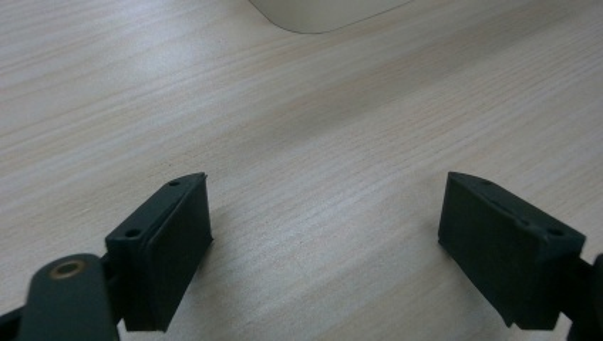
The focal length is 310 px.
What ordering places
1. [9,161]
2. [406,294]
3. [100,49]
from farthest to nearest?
[100,49] → [9,161] → [406,294]

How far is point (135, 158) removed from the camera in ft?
0.402

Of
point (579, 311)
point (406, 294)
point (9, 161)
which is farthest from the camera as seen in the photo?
point (9, 161)

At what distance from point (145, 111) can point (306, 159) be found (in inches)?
2.89

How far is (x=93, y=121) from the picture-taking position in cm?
13.1

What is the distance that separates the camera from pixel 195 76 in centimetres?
14.2

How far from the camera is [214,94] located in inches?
5.41

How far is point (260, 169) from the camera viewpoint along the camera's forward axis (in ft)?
0.396

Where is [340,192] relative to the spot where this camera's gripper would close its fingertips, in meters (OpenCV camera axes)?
(0.005, 0.001, 0.003)

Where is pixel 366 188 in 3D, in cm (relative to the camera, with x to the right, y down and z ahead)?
(2.4, 0.7, 11.7)

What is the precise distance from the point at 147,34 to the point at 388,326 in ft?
0.552

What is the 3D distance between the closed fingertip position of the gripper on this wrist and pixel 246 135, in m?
0.042

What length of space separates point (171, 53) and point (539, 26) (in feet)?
0.621

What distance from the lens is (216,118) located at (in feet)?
0.432

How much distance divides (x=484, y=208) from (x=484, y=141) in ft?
0.217

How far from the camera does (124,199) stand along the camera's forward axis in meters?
0.115

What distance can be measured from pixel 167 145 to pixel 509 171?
5.42 inches

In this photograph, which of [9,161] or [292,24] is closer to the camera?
[9,161]

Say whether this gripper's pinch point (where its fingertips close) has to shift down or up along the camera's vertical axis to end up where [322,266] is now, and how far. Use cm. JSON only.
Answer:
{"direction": "down", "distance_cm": 2.5}

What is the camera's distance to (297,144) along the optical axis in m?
0.126

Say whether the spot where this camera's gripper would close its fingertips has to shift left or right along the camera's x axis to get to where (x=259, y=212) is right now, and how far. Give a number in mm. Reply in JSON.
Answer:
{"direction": "left", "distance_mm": 25}

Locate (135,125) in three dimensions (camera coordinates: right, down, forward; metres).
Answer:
(-0.070, -0.019, 0.130)

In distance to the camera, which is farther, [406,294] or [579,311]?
[406,294]

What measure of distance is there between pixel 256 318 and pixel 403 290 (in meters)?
0.048

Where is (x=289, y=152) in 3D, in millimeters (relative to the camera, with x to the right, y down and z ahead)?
(-5, -7, 124)

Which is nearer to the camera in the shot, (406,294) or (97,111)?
(406,294)

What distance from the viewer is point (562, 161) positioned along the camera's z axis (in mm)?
124
